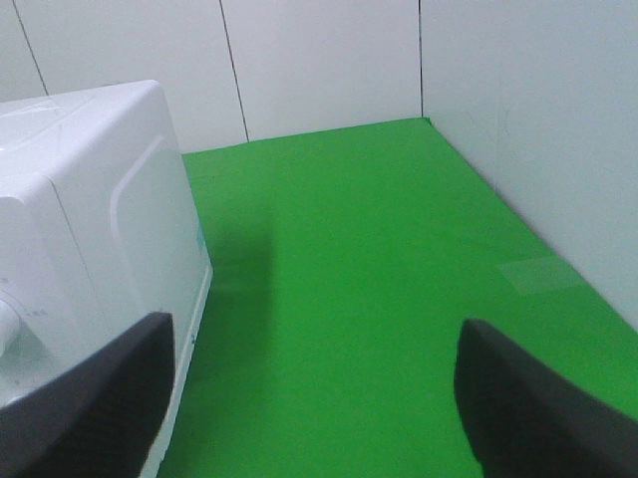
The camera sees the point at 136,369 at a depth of 9.7 centimeters.
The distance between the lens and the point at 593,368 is 39.6 centimeters.
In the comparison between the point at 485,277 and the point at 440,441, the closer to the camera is the point at 440,441.
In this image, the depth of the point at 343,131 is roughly 97.3 centimeters.
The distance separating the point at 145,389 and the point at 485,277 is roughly 46.7 centimeters.
